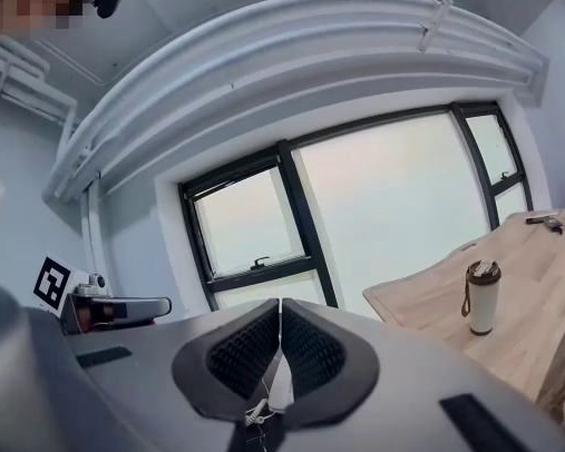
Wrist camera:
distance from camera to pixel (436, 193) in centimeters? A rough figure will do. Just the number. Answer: 105
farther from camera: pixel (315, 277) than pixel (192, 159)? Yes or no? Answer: Yes
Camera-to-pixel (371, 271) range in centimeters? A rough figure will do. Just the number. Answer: 114
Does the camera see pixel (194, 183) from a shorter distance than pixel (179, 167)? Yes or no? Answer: No
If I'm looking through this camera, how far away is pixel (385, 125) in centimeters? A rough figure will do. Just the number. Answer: 111
